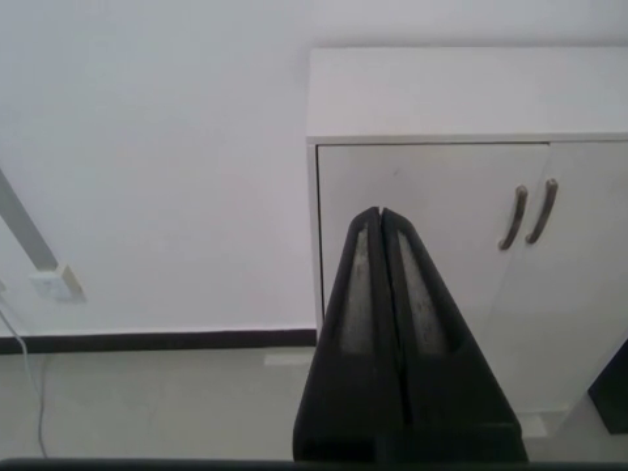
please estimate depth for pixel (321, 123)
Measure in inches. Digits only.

16.0

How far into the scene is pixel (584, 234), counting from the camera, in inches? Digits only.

18.9

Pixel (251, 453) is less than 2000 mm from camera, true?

yep

